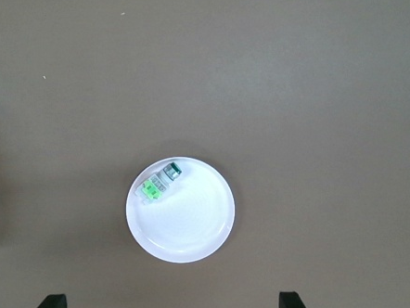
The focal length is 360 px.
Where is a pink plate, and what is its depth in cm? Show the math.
Pixel: (195, 224)
Endpoints: (142, 172), (219, 248)
Apparent span = √((219 - 142)² + (248 - 172)²) = 108 px
Physical span ≈ 18.6 cm
Depth = focal length × physical span / apparent span = 360 × 18.6 / 108 = 62.0 cm
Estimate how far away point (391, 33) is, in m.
0.58
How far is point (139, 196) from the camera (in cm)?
60.7
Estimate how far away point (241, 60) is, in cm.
59.0
